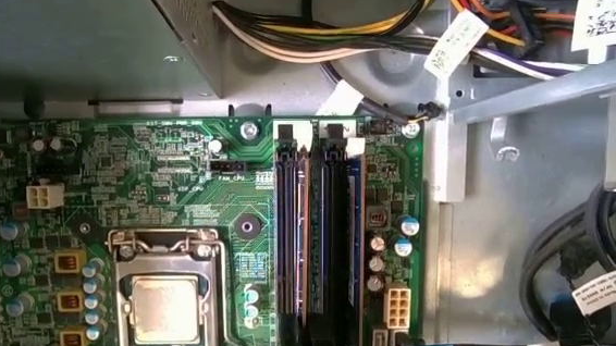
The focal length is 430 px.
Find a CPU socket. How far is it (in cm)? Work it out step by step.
Pixel: (170, 269)
Endpoints: (116, 302), (225, 291)
Size in the image = sqrt((225 - 116)**2 + (302 - 291)**2) = 110 px
Real size ~ 5.0 cm
Depth = focal length * real size / size in the image = 430 * 5.0 / 110 = 19.5 cm
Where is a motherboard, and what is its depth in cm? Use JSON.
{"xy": [101, 252], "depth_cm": 19.8}
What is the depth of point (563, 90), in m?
0.121
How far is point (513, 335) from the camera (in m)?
0.222
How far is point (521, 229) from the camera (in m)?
0.216
